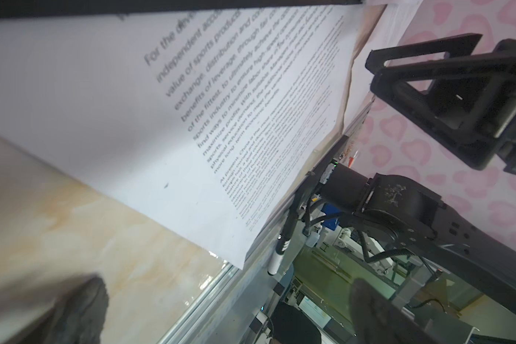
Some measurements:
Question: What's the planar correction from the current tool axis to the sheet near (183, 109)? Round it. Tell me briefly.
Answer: Move 1 cm to the left and 6 cm up.

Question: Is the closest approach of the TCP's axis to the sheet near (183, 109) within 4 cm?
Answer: no

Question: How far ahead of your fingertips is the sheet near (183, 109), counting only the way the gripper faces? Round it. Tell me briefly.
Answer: About 2 cm.

